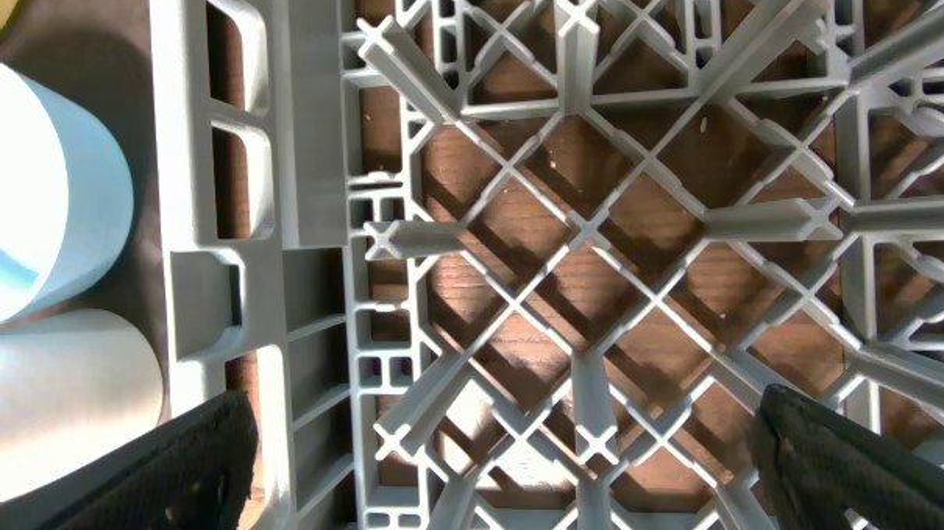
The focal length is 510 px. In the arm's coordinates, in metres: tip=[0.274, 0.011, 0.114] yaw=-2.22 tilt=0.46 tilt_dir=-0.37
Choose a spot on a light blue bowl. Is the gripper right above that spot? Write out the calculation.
Light blue bowl: at (67, 203)
Where the gripper would land: (535, 330)
Gap right in the image ≈ -0.181 m
Gap up in the image ≈ 0.053 m
Image right, in the arm's axes = (cos(yaw), sin(yaw)) = (cos(-2.22), sin(-2.22)) = (-0.605, -0.797)
Image up, in the arm's axes = (-sin(yaw), cos(yaw)) = (0.797, -0.605)
Move = gap right × image right + gap up × image up = -0.181 × (-0.605, -0.797) + 0.053 × (0.797, -0.605) = (0.152, 0.112) m
Goal = tip + move = (0.274, 0.011) + (0.152, 0.112) = (0.426, 0.123) m
Length of the move = √(0.152² + 0.112²) = 0.189 m
Lined up (within 0.02 m)? 0.189 ≥ 0.02, so no
